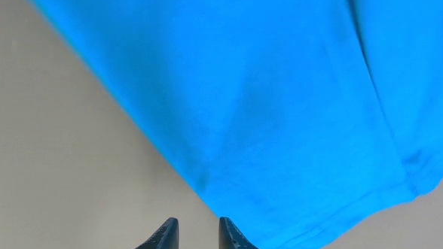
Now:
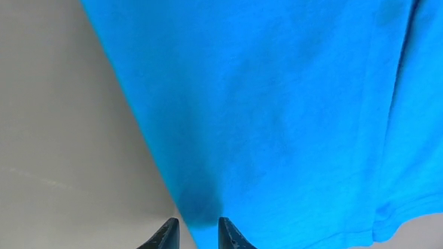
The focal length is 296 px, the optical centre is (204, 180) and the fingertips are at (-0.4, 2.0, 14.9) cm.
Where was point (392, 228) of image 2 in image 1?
[432, 177]
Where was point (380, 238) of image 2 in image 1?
[421, 190]
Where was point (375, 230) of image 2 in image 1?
[413, 181]
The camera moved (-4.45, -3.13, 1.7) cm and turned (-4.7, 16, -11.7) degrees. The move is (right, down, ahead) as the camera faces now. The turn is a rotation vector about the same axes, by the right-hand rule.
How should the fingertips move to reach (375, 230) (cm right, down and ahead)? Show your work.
In image 1: (413, 181)
Lens distortion: small
Without the rotation = (413, 181) rotated by (4.7, -16, 11.7) degrees = (306, 187)
Parallax in x = 306 - 375 = -69 px
Pixels from centre = 306 - 204 = 102 px
Depth = (focal length · move right - pixels from centre · move ahead) / parallax = (296 · (-4.45) - 102 · 1.7) / (-69) = (-1317.2 - 173.4) / (-69) = -1490.6 / (-69) = 21.6 cm
Right of the camera = (x - centre x) · depth / focal length = (375 - 204) · 21.6 / 296 = 12.5 cm
Down from the camera = (y - centre y) · depth / focal length = (230 - 180) · 21.6 / 296 = 3.6 cm
From the fingertips = (right, down, depth) - fingertips = (12.5, 3.6, 21.6) - (-0.4, 2.0, 14.9) = (12.9, 1.6, 6.7) cm
Between the fingers? no
